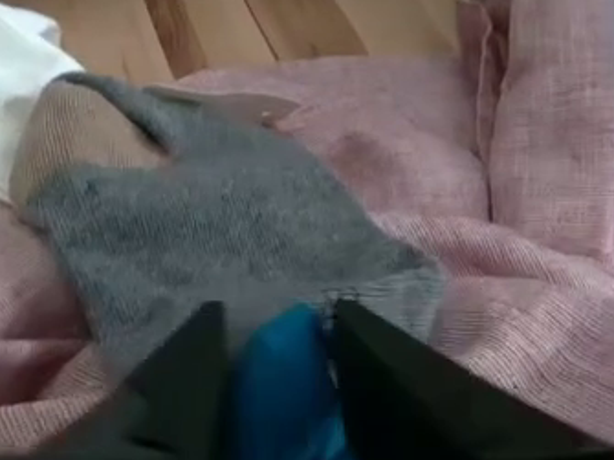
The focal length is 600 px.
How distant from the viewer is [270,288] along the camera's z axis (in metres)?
0.125

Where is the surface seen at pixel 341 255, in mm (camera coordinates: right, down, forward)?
(7, 6, 133)

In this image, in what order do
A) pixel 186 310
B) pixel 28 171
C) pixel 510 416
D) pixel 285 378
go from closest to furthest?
pixel 510 416, pixel 285 378, pixel 186 310, pixel 28 171

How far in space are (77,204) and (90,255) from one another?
14 mm

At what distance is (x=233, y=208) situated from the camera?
0.445 feet

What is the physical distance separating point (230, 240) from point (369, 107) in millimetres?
139

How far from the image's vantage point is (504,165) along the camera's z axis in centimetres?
20.5

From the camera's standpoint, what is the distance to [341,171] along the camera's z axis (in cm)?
22.3

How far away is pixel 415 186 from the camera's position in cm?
21.4

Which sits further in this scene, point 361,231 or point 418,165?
point 418,165

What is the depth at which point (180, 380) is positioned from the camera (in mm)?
72

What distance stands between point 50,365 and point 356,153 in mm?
137

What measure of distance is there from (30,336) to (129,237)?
0.035m

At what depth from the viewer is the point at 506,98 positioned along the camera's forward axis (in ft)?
0.696

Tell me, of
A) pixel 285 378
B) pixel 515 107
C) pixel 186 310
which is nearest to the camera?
pixel 285 378

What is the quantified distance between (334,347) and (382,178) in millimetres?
125

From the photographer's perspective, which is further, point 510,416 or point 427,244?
point 427,244

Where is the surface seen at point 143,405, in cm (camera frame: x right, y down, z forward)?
(-1.8, 2.0, 6.5)

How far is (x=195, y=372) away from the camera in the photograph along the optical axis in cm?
7.4

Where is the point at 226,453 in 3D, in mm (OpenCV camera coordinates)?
(-13, 35, 92)

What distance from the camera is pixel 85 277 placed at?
0.127 meters

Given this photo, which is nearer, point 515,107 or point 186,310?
point 186,310

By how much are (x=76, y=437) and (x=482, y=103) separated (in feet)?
0.700
